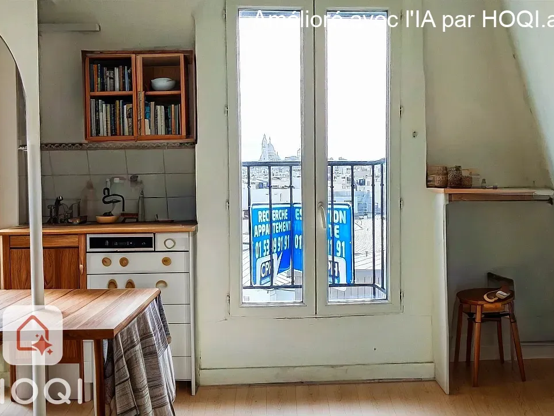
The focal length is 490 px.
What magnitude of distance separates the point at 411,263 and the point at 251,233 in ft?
3.30

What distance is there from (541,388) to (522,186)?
49.6 inches

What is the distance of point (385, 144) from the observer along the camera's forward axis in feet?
9.94

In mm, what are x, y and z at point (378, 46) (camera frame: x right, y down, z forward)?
(617, -982, 3001)

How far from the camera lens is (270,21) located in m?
2.97

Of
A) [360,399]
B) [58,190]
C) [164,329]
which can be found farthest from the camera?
[58,190]

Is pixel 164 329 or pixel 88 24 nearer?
pixel 164 329

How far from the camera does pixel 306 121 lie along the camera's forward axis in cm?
297

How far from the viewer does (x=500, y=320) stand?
303 cm

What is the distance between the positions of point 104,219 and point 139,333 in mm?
1443

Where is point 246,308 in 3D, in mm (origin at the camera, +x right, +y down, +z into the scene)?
(-188, 611, 3016)

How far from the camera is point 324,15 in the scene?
2950 mm

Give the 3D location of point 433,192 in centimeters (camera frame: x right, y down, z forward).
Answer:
(95, -10, 299)

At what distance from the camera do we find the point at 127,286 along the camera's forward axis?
2889 millimetres

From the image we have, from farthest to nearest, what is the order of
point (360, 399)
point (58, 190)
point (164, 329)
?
1. point (58, 190)
2. point (360, 399)
3. point (164, 329)

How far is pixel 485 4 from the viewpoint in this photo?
3.15 m

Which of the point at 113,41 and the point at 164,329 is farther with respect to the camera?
the point at 113,41

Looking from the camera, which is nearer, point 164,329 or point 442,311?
point 164,329

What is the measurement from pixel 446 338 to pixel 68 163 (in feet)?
8.75

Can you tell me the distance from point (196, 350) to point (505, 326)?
206 cm

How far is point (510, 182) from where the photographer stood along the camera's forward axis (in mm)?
3269

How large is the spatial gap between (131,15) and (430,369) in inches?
117

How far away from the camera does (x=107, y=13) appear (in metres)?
3.24
